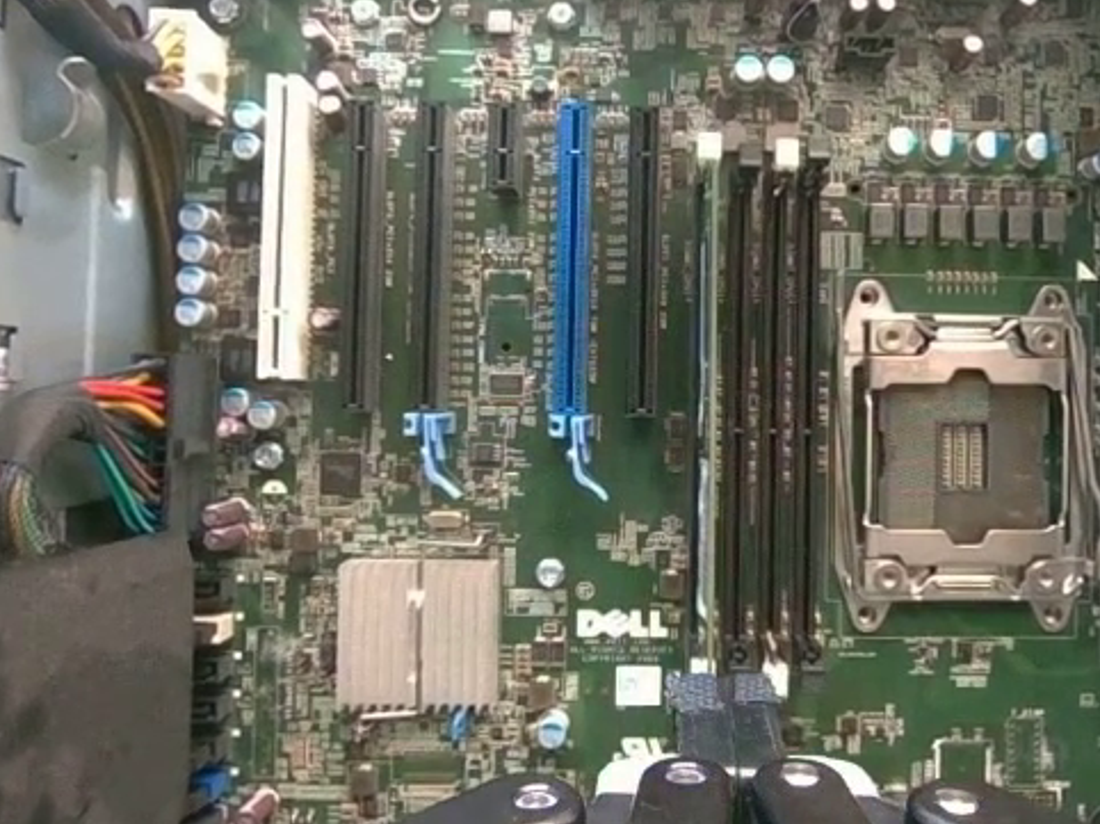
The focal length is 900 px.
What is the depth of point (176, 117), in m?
0.258
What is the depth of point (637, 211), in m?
0.265
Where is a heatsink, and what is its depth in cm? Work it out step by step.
Position in the image: (416, 628)
Opposite edges: (338, 634), (498, 634)
Size in pixels = 498 - 338 = 160 px
Actual size ~ 4.5 cm
Distance from the camera = focal length * actual size / size in pixels = 900 * 4.5 / 160 = 25.3 cm
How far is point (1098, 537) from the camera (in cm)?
26.5
